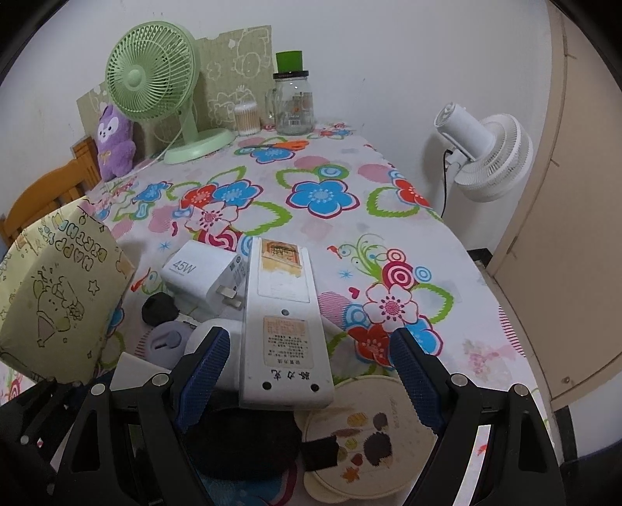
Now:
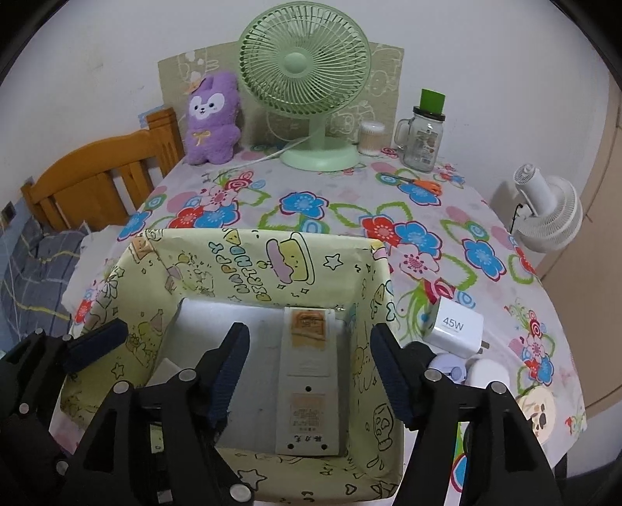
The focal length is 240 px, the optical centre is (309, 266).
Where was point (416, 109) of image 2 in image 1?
[276, 75]
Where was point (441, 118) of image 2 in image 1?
[304, 73]
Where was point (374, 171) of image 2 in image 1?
[237, 147]
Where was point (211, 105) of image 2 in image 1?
[109, 128]
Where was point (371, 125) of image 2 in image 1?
[242, 105]
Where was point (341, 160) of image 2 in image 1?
[207, 146]
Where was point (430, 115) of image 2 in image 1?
[289, 74]
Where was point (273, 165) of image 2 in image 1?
[155, 166]
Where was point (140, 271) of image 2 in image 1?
[21, 255]
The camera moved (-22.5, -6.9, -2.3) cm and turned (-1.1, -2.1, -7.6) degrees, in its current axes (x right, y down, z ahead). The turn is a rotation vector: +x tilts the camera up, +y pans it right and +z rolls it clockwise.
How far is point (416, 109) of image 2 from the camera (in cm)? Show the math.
Same point in image 1: (276, 75)
Lens distortion: too large to triangulate
Depth ≈ 37.8 cm
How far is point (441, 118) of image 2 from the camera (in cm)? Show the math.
Same point in image 1: (304, 73)
Lens distortion: too large to triangulate
Depth ≈ 36.5 cm
